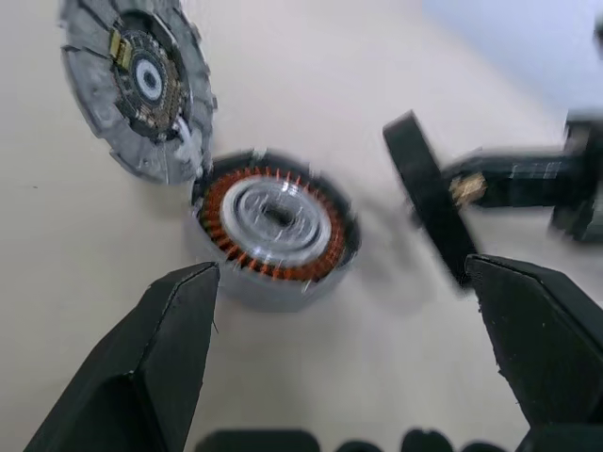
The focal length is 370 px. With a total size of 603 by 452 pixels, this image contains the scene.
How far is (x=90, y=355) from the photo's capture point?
0.06m

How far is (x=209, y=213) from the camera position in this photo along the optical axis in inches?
6.88

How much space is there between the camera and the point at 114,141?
0.13 m

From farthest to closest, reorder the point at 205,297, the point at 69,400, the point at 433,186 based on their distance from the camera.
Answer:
the point at 433,186 > the point at 205,297 > the point at 69,400

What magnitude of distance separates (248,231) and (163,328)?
11.0cm

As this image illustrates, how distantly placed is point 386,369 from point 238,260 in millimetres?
90

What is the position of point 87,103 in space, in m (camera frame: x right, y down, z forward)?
(-0.070, -0.042, 0.120)

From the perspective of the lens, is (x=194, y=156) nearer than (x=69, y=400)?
No

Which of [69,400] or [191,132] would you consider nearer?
[69,400]

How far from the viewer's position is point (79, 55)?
0.385ft

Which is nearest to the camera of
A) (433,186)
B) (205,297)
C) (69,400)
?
(69,400)

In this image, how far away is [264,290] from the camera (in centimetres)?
16.5

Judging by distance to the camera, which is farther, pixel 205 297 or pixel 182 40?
pixel 182 40

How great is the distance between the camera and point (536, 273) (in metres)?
0.08

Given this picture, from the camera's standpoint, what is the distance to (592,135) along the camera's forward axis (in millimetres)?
163

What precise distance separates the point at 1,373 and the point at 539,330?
0.16m

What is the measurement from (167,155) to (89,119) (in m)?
0.04

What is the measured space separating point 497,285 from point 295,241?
0.11m

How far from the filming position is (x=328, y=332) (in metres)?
0.18

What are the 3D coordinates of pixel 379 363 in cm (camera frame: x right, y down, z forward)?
(3.8, 6.5, 18.1)

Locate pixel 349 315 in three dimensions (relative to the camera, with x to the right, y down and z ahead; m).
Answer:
(0.025, 0.044, 0.193)

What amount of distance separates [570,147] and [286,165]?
0.474 feet

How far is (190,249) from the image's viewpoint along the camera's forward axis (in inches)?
7.06
